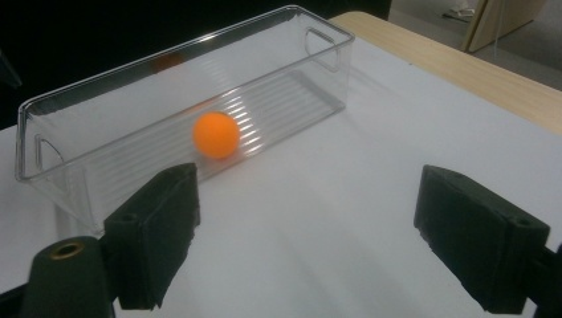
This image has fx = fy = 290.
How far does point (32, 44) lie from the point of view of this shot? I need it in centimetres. 68.5 centimetres
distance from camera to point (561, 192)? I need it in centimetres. 20.9 centimetres
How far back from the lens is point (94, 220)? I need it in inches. 8.9 inches
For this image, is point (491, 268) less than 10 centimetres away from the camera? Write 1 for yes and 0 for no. 1
